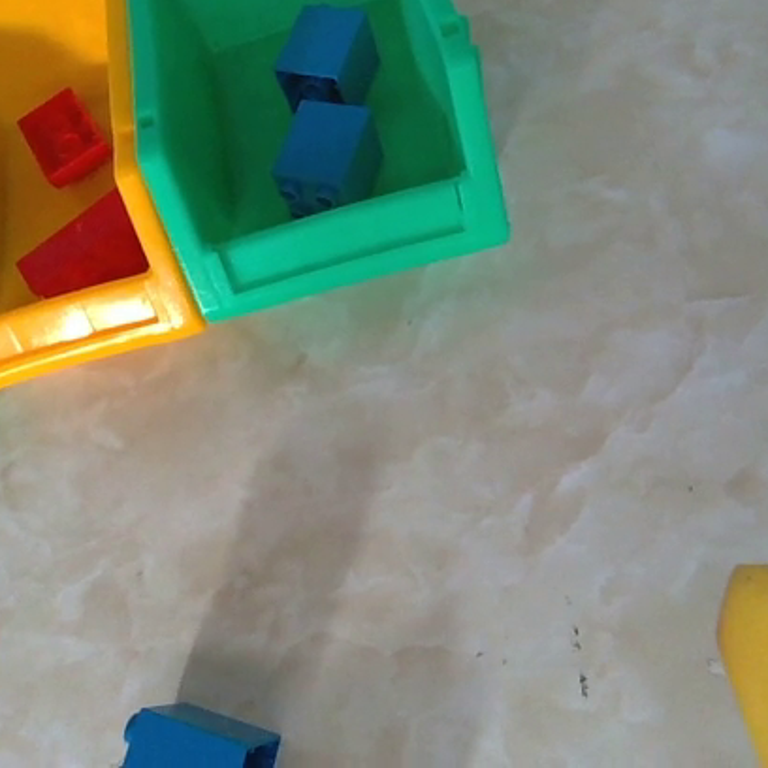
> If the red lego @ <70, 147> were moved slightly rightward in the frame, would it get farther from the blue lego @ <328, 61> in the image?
No.
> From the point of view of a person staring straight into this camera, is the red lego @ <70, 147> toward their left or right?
Right.
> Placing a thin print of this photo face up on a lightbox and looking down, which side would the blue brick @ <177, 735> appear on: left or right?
Left.
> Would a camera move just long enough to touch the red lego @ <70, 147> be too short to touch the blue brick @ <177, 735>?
No.
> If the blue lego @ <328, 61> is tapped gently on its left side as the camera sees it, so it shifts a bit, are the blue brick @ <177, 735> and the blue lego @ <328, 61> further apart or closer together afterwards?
Further apart.
